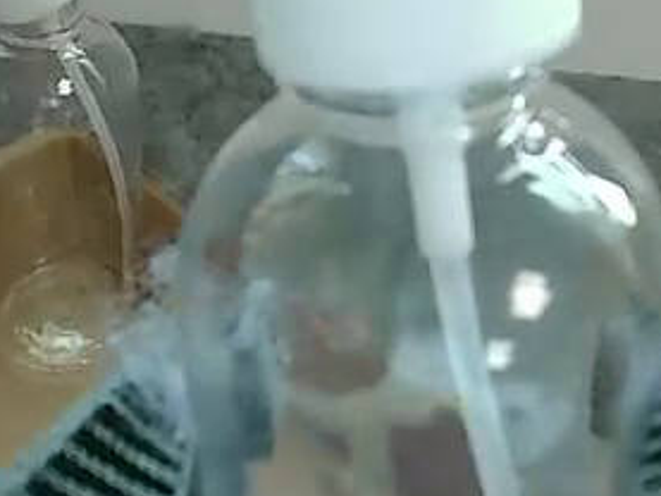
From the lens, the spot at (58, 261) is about 289 mm away.
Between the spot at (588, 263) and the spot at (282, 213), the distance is 26 mm.
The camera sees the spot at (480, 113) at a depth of 82 mm.
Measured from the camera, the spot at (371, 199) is 84 mm away.
